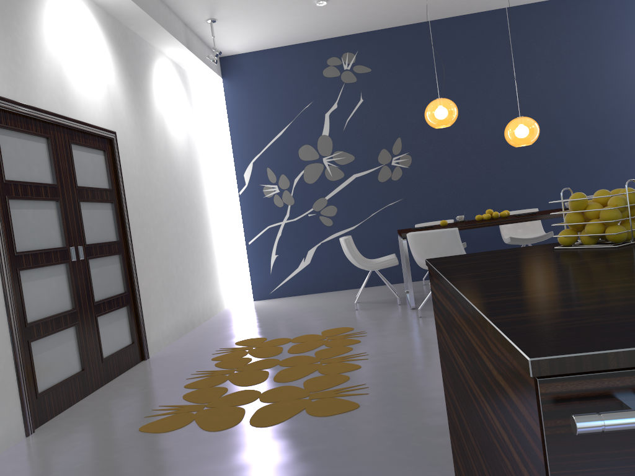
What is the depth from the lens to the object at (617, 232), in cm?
150.9
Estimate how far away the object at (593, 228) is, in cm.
154.4
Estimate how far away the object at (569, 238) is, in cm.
162.3
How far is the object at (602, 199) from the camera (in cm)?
159.0
